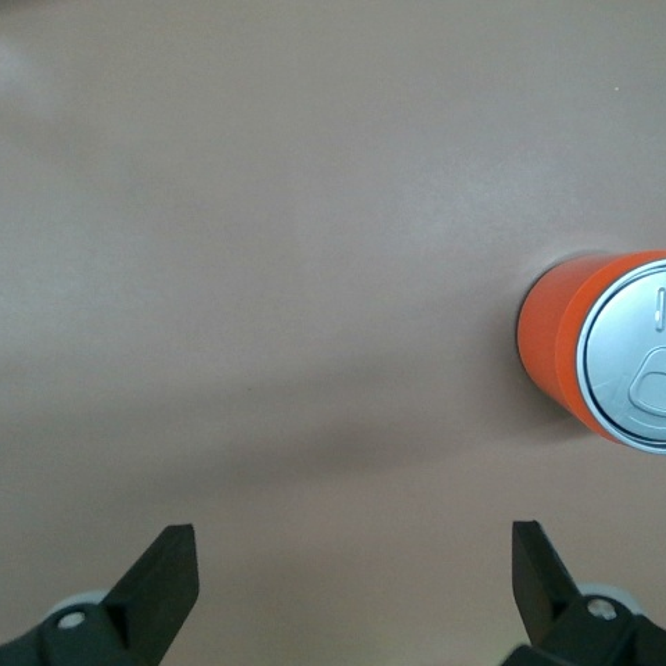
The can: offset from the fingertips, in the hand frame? right 231 millimetres, up 21 millimetres, forward 280 millimetres
